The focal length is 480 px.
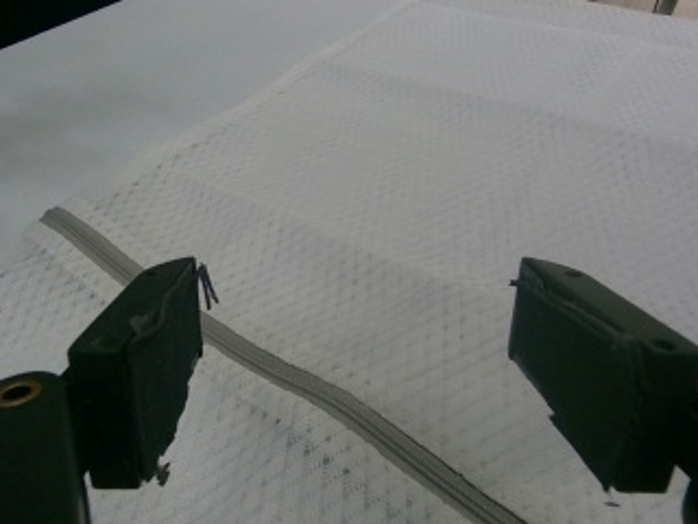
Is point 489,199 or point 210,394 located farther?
point 489,199

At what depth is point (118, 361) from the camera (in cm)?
6.3

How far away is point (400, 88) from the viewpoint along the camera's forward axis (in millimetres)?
335

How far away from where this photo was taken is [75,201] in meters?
0.263

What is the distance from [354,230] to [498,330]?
8.3 cm

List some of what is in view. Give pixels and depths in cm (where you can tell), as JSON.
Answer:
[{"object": "zipper", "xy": [289, 378], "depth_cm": 18.4}, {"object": "mesh", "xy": [465, 197]}]

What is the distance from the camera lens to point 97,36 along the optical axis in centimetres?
42.5

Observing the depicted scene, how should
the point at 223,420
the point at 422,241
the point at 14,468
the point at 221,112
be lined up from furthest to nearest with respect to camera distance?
the point at 221,112
the point at 422,241
the point at 223,420
the point at 14,468

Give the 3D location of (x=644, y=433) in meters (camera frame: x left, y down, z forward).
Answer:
(-0.042, 0.024, 0.070)

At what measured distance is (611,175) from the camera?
0.865 feet

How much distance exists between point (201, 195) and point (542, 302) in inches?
8.39

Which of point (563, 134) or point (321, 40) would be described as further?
point (321, 40)

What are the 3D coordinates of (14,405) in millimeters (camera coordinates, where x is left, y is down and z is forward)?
(43, 18, 57)

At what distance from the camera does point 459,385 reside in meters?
0.181

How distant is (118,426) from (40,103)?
0.373 metres

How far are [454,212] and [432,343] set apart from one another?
0.081m

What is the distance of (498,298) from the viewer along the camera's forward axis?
207 mm

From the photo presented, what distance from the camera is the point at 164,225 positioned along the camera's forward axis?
0.803ft
